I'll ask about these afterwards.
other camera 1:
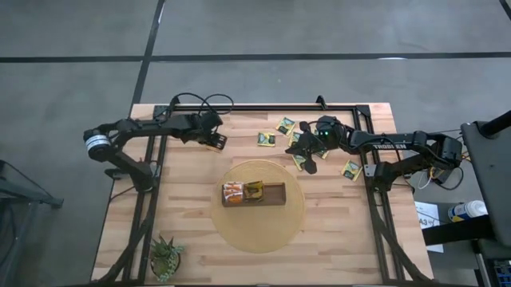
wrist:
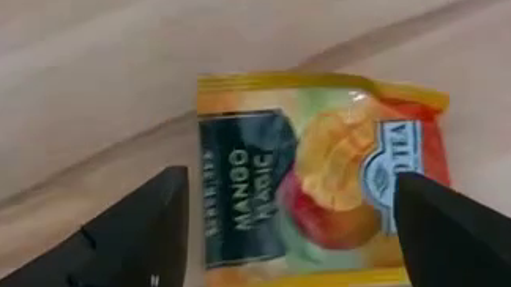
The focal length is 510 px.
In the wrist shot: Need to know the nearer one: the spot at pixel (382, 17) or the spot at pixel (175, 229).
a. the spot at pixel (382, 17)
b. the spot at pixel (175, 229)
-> b
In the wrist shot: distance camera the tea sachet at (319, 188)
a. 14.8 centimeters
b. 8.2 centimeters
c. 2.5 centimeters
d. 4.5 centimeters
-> a
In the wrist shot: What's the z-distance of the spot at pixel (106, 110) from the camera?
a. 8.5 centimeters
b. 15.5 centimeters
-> b
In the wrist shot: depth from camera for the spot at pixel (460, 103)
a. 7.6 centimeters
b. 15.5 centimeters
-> b
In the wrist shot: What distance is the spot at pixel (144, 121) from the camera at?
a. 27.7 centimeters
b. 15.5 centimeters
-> b
